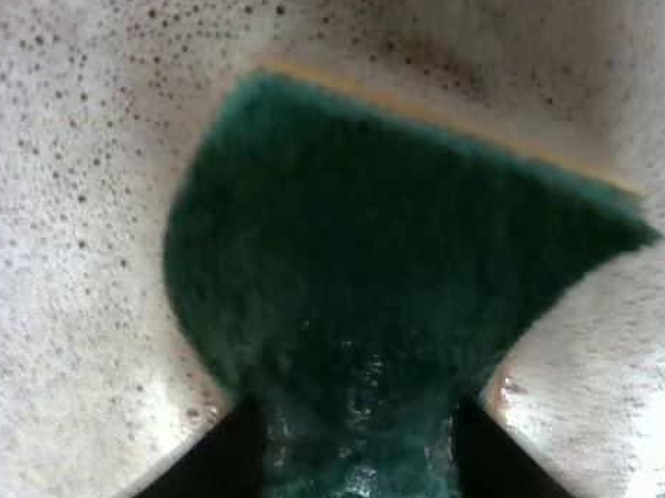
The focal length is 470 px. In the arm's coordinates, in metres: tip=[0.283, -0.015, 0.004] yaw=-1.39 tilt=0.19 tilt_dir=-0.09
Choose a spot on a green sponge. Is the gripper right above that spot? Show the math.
Green sponge: pixel (378, 241)
Going straight down, the gripper lands at: (353, 421)
Gap right in the image ≈ 0.004 m
Gap up in the image ≈ 0.038 m
Image right, in the arm's axes = (cos(yaw), sin(yaw)) = (cos(-1.39), sin(-1.39)) = (0.180, -0.984)
Image up, in the arm's axes = (-sin(yaw), cos(yaw)) = (0.984, 0.180)
Move = gap right · image right + gap up · image up = 0.004 · (0.180, -0.984) + 0.038 · (0.984, 0.180) = (0.038, 0.003) m
Target = tip + move = (0.283, -0.015) + (0.038, 0.003) = (0.321, -0.012) m
Length of the move = √(0.038² + 0.003²) = 0.038 m
Lined up (within 0.02 m)? 0.038 ≥ 0.02, so no
